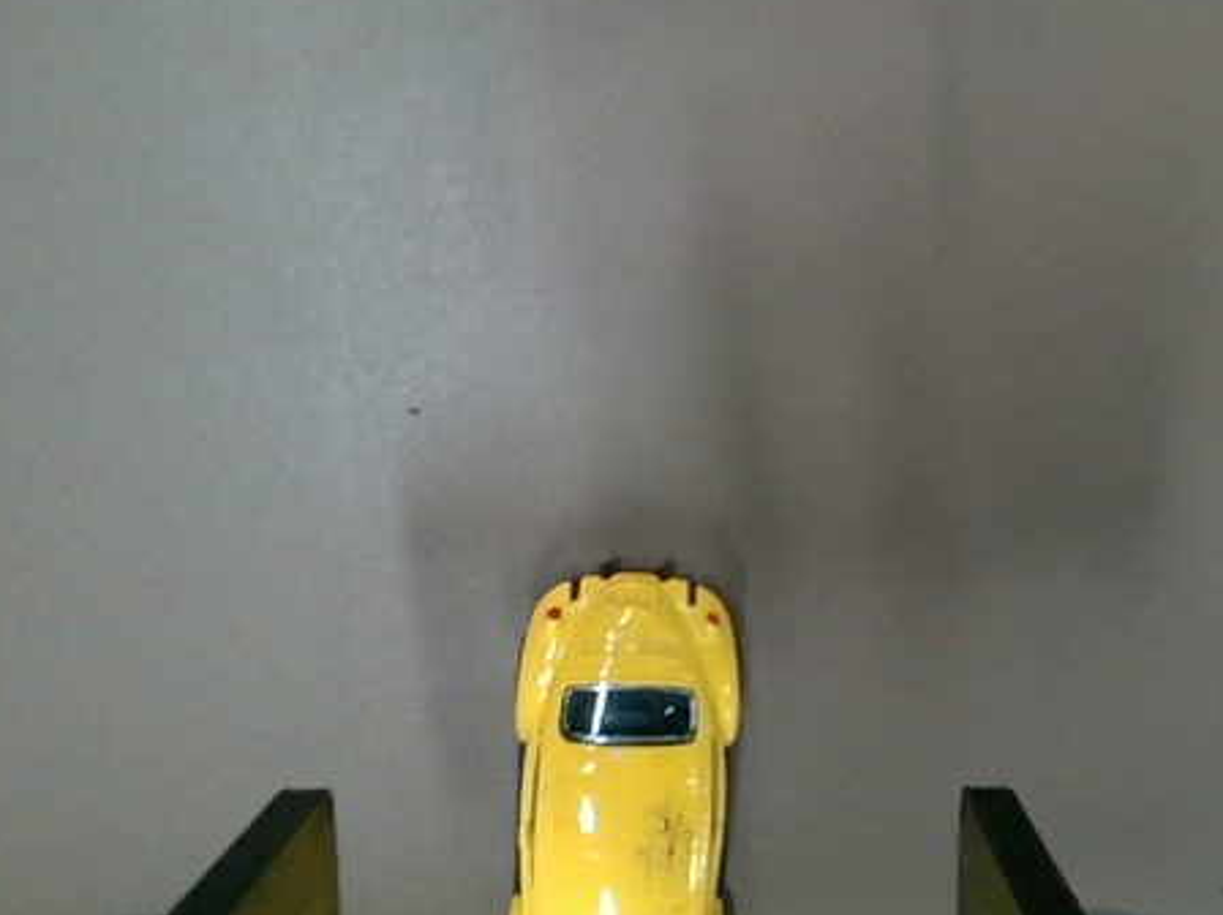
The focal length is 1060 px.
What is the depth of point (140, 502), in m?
0.207
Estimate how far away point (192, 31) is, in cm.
19.6
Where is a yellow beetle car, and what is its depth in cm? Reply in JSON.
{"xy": [627, 695], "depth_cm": 19.5}
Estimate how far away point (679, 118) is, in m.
0.204
